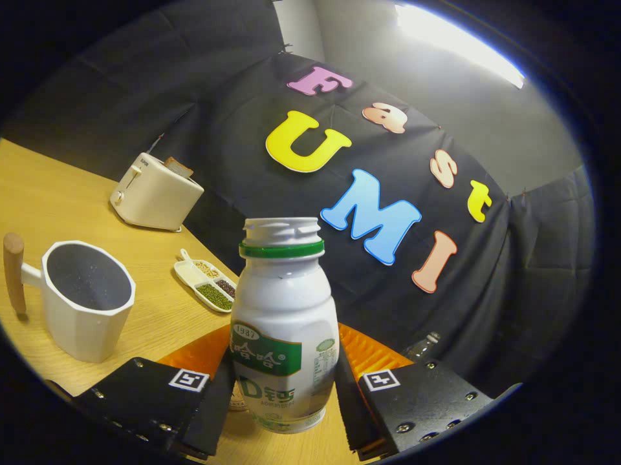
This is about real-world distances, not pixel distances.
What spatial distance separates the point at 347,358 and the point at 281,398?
0.043 m

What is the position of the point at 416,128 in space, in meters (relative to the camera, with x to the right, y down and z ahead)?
(0.515, -0.558, 0.794)

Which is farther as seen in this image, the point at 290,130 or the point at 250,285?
the point at 290,130

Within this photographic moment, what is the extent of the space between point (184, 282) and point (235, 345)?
0.978 ft

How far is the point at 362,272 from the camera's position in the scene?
725mm

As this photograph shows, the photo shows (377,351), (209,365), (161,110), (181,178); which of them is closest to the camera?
(209,365)

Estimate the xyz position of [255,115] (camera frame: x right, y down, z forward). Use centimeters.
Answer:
(-20.8, -56.1, 73.1)

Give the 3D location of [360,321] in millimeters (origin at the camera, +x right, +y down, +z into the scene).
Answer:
(195, 375, 713)

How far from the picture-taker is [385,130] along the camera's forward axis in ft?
2.551

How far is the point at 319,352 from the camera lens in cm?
8.4

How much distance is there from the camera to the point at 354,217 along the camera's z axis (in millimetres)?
734

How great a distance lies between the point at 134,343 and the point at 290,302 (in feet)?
0.626

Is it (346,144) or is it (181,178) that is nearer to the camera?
(181,178)

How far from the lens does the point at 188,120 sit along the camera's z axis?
27.63 inches

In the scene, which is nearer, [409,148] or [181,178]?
[181,178]

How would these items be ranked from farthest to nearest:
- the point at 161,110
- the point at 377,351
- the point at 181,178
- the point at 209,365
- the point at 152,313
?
the point at 161,110
the point at 181,178
the point at 152,313
the point at 377,351
the point at 209,365

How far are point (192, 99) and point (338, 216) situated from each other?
876 millimetres

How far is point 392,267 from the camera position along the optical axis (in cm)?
73.5

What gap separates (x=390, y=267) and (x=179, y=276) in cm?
67.5

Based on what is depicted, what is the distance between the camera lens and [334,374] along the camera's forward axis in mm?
92

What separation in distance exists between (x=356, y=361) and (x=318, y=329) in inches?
1.29

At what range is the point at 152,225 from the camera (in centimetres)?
40.3

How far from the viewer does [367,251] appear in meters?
0.731
